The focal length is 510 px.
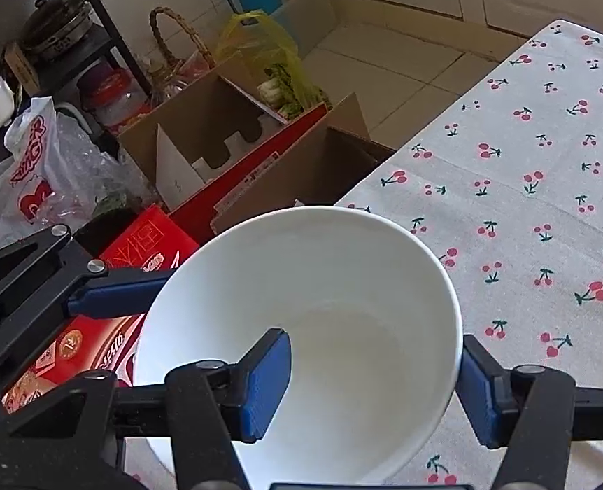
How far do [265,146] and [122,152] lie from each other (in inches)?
21.08

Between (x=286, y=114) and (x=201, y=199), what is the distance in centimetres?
54.2

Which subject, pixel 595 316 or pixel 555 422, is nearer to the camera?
pixel 555 422

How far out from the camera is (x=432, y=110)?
123.8cm

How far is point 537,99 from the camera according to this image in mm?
342

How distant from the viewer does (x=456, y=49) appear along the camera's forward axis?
4.419 feet

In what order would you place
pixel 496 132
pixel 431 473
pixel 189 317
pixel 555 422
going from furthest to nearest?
pixel 496 132 > pixel 431 473 > pixel 189 317 > pixel 555 422

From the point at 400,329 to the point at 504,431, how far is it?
7.1cm

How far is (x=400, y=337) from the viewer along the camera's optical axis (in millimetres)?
161

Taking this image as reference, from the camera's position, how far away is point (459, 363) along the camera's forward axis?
121 millimetres

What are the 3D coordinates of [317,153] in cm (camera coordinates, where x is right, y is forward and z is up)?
(2.3, 76.6, 13.5)

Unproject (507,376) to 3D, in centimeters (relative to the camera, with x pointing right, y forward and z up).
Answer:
(4.2, 10.0, -2.8)

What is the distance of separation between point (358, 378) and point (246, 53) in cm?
118.3

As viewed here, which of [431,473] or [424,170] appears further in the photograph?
[424,170]

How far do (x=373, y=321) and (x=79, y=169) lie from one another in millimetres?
1069

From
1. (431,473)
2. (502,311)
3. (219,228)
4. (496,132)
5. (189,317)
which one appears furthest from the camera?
(219,228)

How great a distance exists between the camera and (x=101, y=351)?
0.543 meters

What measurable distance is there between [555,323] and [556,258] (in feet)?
0.132

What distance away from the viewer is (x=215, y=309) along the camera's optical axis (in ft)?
0.578

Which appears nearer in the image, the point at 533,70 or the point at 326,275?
the point at 326,275

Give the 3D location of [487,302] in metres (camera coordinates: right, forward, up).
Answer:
(0.099, 0.266, -0.032)

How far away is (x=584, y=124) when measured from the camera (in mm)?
311

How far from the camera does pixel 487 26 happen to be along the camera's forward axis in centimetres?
119.2
